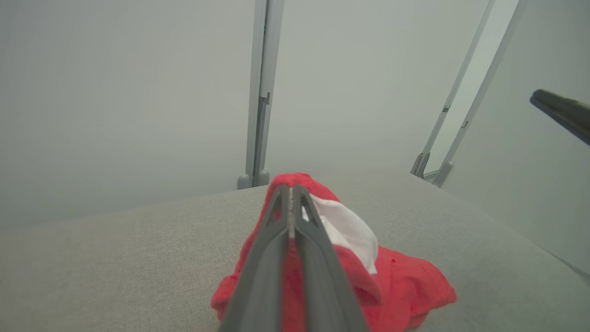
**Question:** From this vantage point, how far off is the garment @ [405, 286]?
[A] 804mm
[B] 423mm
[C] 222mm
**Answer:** [C]

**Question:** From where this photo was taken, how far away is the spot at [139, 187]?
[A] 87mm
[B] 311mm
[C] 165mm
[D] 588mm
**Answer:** [D]

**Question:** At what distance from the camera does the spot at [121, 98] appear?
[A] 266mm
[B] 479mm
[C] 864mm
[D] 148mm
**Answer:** [B]

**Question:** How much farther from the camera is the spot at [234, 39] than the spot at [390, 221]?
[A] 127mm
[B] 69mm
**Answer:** [A]

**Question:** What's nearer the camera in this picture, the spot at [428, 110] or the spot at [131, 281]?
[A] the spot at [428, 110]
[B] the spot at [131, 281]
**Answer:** [B]

